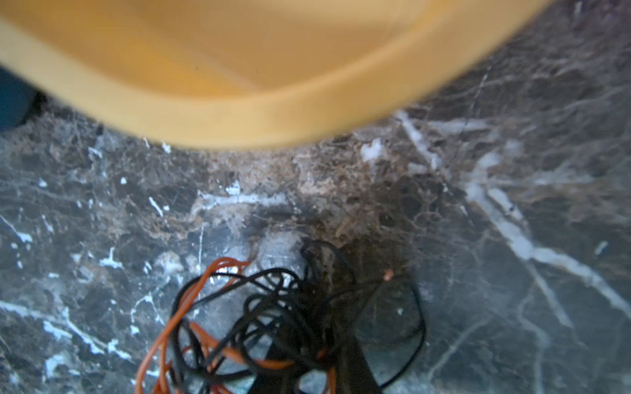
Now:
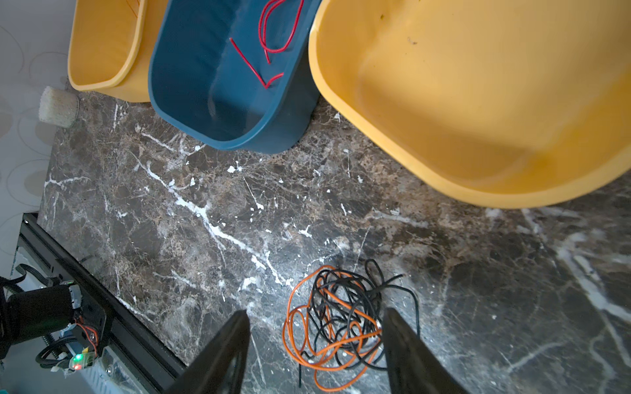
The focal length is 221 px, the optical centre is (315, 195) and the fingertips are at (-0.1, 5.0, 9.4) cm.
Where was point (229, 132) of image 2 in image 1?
out of view
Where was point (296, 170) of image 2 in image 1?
[61, 157]
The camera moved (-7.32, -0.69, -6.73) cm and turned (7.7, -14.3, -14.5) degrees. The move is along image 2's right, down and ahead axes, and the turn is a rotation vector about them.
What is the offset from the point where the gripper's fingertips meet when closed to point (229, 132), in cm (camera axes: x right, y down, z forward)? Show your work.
Match in image 1: out of view, so can't triangulate
Depth by eye ~ 23.6 cm
Right of the camera ~ -9.2 cm
Down from the camera ~ -6.2 cm
Offset = (right, down, depth) - fingertips = (-9.2, -6.2, 23.6) - (-0.1, 5.0, 9.4) = (-9.1, -11.2, 14.2) cm
Between the fingers? no
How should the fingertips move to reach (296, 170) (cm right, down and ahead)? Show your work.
Match in image 1: (61, 157)
Lens distortion: small
Without the rotation = (61, 157) rotated by (-7.7, 14.3, 14.5) degrees = (176, 149)
Disparity in x = 176 - 296 = -120 px
Pixels from centre = 176 - 315 = -139 px
Depth = (focal length * move right - pixels from centre * move ahead) / disparity = (221 * (-7.32) - (-139) * (-6.73)) / (-120) = (-1617.72 - 935.47) / (-120) = -2553.19 / (-120) = 21.3 cm
Right of the camera ~ -1.8 cm
Down from the camera ~ -2.2 cm
Offset = (right, down, depth) - fingertips = (-1.8, -2.2, 21.3) - (-0.1, 5.0, 9.4) = (-1.7, -7.2, 11.9) cm
Between the fingers? no
